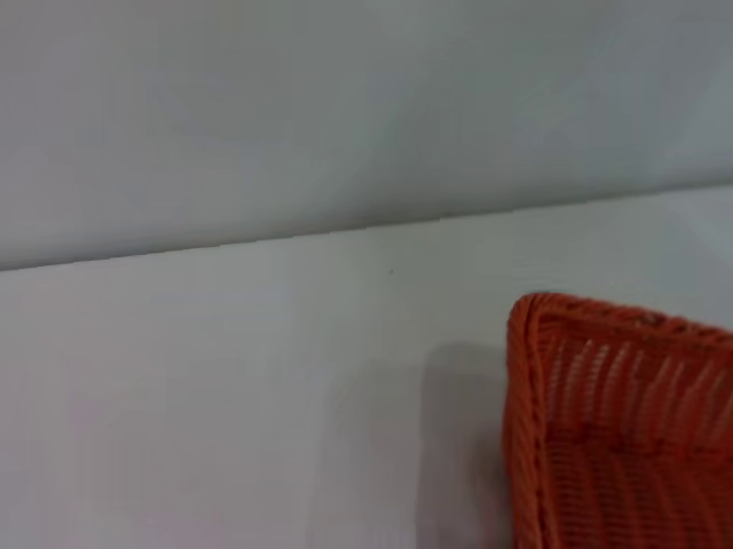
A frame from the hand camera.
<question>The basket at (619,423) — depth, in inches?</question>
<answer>17.3 inches</answer>
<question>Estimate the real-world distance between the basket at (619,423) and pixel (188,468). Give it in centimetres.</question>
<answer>26.1 centimetres</answer>
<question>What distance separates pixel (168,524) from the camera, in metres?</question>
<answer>0.348 metres</answer>
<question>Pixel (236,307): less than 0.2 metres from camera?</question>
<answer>no</answer>
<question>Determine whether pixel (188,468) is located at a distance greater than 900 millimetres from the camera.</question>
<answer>no</answer>
